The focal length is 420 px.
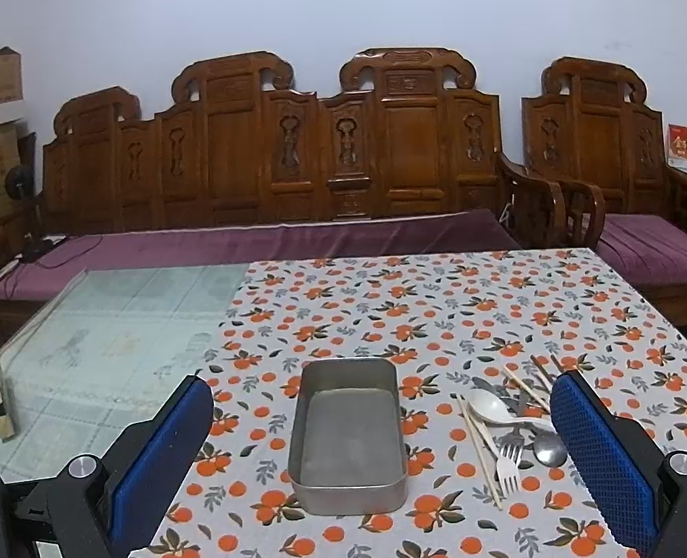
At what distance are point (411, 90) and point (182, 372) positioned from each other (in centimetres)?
130.4

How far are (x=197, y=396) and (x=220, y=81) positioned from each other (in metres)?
1.677

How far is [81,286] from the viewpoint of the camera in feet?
3.080

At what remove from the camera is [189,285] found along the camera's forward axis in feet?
2.989

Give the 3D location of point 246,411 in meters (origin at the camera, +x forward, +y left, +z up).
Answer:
(0.548, 0.136, -0.182)

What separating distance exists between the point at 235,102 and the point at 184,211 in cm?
48.7

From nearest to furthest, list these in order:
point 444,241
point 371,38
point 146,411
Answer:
1. point 146,411
2. point 444,241
3. point 371,38

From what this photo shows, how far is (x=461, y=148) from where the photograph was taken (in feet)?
4.904

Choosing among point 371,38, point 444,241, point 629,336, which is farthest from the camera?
point 371,38

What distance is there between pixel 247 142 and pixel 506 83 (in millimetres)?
1060

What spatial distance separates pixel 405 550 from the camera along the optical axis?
0.346 metres

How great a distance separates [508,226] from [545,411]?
1022 mm

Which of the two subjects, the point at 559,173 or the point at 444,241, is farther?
the point at 559,173

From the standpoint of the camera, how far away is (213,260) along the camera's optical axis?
1.299 m

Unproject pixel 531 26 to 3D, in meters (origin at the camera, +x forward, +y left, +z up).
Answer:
(1.328, -0.736, 1.013)

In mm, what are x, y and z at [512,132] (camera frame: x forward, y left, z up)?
(1519, -681, 596)

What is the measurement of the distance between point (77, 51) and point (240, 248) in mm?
1349

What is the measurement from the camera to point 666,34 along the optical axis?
122.4 centimetres

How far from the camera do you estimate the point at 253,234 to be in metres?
1.488

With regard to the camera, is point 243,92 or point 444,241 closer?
point 444,241

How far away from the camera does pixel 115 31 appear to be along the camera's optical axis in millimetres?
1433

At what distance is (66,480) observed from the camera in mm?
64

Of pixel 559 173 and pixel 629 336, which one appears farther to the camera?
pixel 559 173
